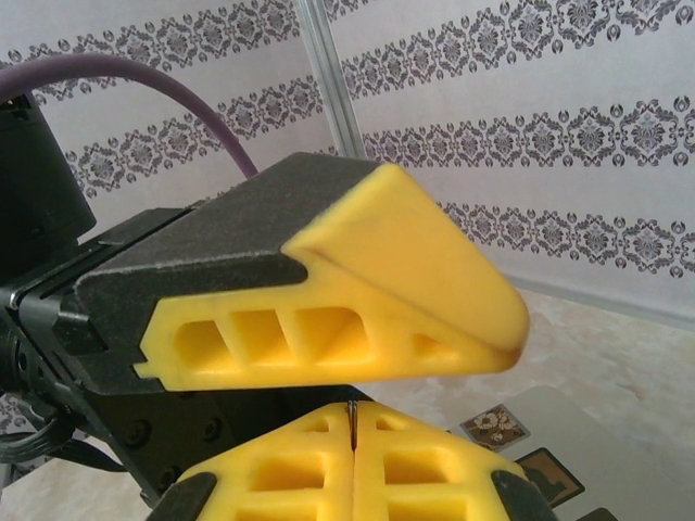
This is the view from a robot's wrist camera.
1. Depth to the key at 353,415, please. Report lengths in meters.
0.083 m
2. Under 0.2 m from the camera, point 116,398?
yes
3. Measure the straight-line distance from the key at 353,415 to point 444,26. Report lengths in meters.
0.633 m
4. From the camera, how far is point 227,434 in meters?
0.122 m
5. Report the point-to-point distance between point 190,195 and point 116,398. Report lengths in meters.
0.667 m
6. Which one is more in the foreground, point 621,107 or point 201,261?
point 201,261
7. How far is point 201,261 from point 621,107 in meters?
0.538 m
